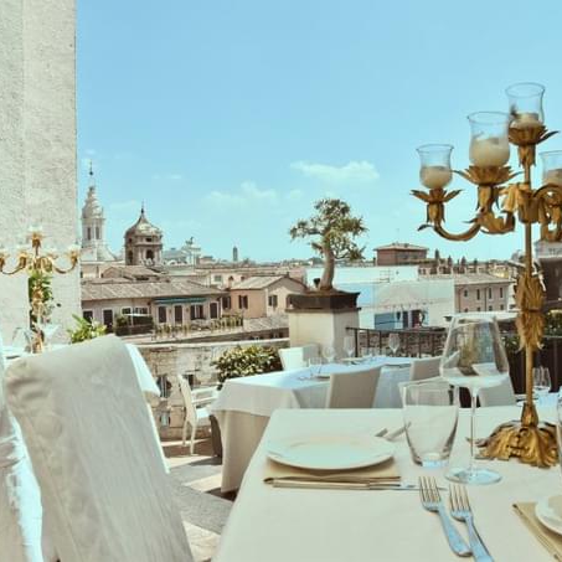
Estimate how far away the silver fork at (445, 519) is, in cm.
98.6
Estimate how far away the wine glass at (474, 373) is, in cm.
120.2
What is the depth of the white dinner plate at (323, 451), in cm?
127.2
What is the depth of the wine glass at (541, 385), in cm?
246.5
